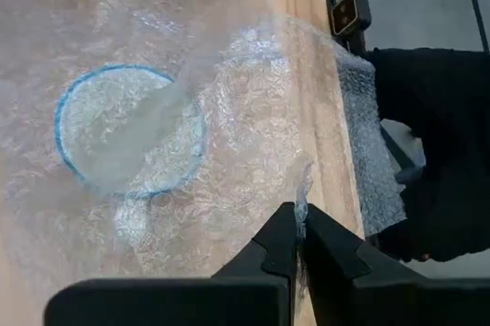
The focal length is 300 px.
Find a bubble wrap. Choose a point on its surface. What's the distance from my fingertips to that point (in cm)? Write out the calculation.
Where the fingertips would meet: pixel (300, 215), depth ~ 11.0 cm
Bubble wrap: pixel (84, 233), depth ~ 24.3 cm
Ahead = object depth - fingertip depth = 24.3 - 11.0 = 13.3 cm
Right of the fingertips ~ -16.5 cm
Down from the fingertips ~ 3.8 cm
Distance = sqrt(ahead**2 + right**2 + down**2) = sqrt(13.3**2 + (-16.5)**2 + 3.8**2) = 21.5 cm
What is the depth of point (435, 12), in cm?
176.9
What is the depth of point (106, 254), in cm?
24.7
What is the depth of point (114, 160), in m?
0.177
